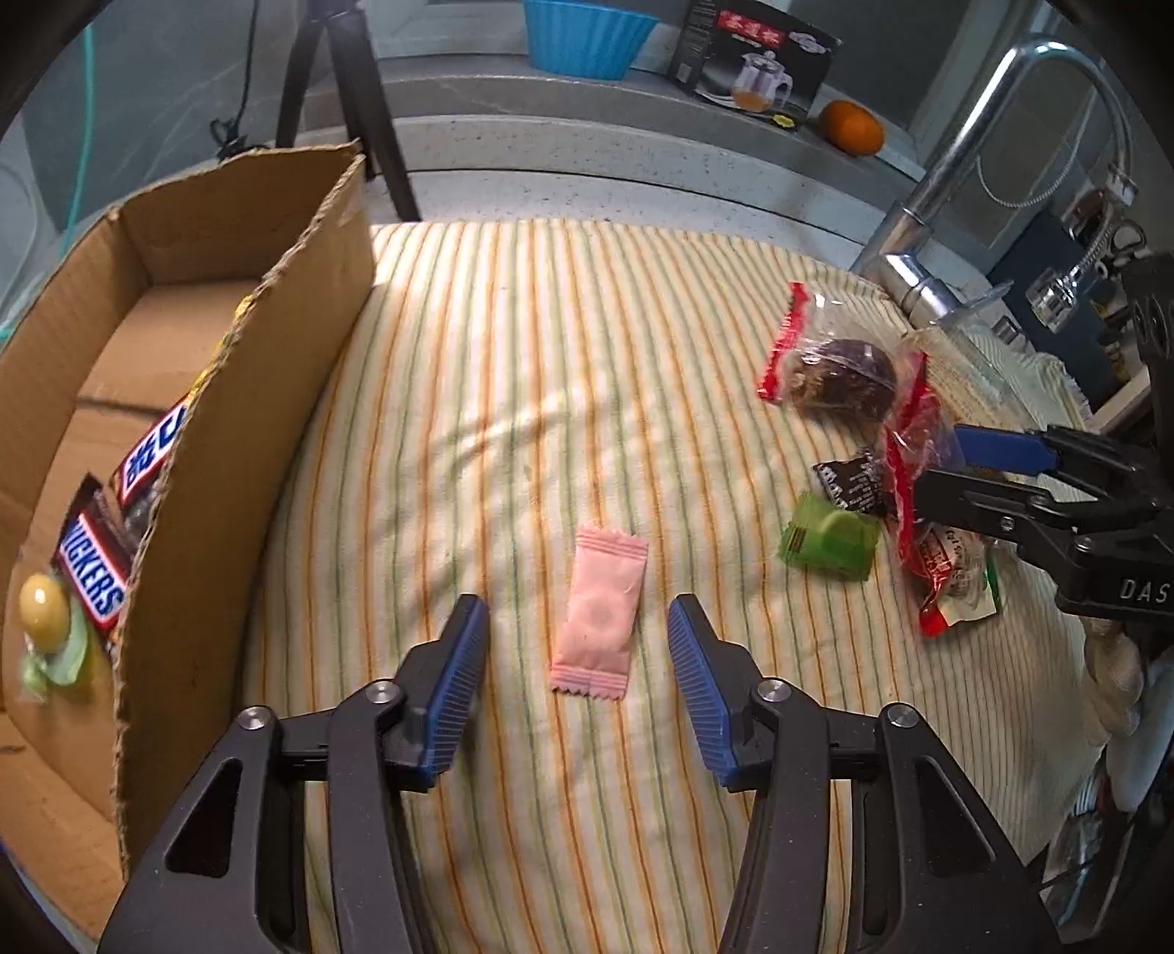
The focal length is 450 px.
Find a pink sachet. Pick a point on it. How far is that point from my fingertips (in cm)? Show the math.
Where the fingertips would meet: at (577, 605), depth: about 13.1 cm
Pink sachet: at (597, 624), depth: about 12.4 cm
Forward = object depth - fingertip depth = 12.4 - 13.1 = -0.7 cm
Right of the fingertips: about 0.6 cm
Down from the fingertips: about 0.4 cm
Distance = sqrt(forward^2 + right^2 + down^2) = sqrt((-0.7)^2 + 0.6^2 + 0.4^2) = 1.0 cm
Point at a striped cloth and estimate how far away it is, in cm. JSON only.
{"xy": [512, 354], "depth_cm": 16.2}
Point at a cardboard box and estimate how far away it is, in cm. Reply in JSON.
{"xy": [242, 412], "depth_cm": 8.6}
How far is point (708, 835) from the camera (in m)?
0.102
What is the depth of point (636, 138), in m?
0.281
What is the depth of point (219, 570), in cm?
8.5
